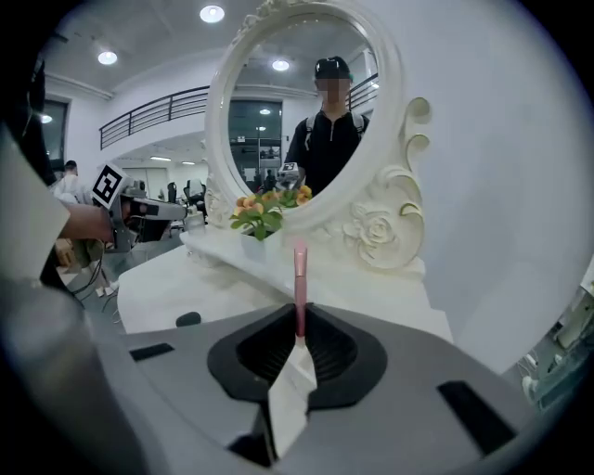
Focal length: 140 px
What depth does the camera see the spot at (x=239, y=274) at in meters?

Roughly 0.402 meters.

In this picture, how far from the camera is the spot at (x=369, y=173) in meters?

The camera is 0.209 meters from the spot at (x=369, y=173).

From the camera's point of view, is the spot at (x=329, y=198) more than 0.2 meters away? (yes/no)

Yes

